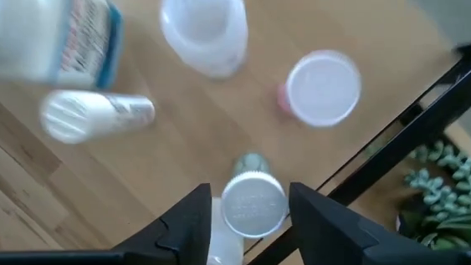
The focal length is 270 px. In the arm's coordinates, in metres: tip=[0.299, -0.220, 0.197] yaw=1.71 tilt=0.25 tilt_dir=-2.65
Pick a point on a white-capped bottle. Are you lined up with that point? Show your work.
White-capped bottle: pixel (253, 204)
Spot straight below the gripper: (255, 193)
Gap right in the image ≈ -0.001 m
Gap up in the image ≈ -0.003 m
Image right, in the arm's axes = (cos(yaw), sin(yaw)) = (cos(1.71), sin(1.71)) = (-0.139, 0.990)
Image up, in the arm's axes = (-sin(yaw), cos(yaw)) = (-0.990, -0.139)
Move = gap right × image right + gap up × image up = -0.001 × (-0.139, 0.990) + (-0.003) × (-0.990, -0.139) = (0.003, -0.001) m
New position = tip + move = (0.299, -0.220) + (0.003, -0.001) = (0.302, -0.221) m
Distance to move = √(0.003² + (-0.001)²) = 0.003 m
Lined up (within 0.02 m)? 0.003 < 0.02, so yes
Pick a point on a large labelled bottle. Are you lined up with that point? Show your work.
Large labelled bottle: pixel (35, 38)
Spot straight below the gripper: (255, 193)
Gap right in the image ≈ -0.080 m
Gap up in the image ≈ 0.059 m
Image right, in the arm's axes = (cos(yaw), sin(yaw)) = (cos(1.71), sin(1.71)) = (-0.139, 0.990)
Image up, in the arm's axes = (-sin(yaw), cos(yaw)) = (-0.990, -0.139)
Move = gap right × image right + gap up × image up = -0.080 × (-0.139, 0.990) + 0.059 × (-0.990, -0.139) = (-0.047, -0.087) m
New position = tip + move = (0.299, -0.220) + (-0.047, -0.087) = (0.252, -0.307) m
Distance to move = √((-0.047)² + (-0.087)²) = 0.099 m
Lined up (within 0.02 m)? 0.099 ≥ 0.02, so no
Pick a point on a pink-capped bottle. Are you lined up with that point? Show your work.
Pink-capped bottle: pixel (323, 89)
Spot straight below the gripper: (255, 193)
Gap right in the image ≈ 0.023 m
Gap up in the image ≈ 0.041 m
Image right, in the arm's axes = (cos(yaw), sin(yaw)) = (cos(1.71), sin(1.71)) = (-0.139, 0.990)
Image up, in the arm's axes = (-sin(yaw), cos(yaw)) = (-0.990, -0.139)
Move = gap right × image right + gap up × image up = 0.023 × (-0.139, 0.990) + 0.041 × (-0.990, -0.139) = (-0.044, 0.017) m
New position = tip + move = (0.299, -0.220) + (-0.044, 0.017) = (0.255, -0.203) m
Distance to move = √((-0.044)² + 0.017²) = 0.047 m
Lined up (within 0.02 m)? 0.047 ≥ 0.02, so no
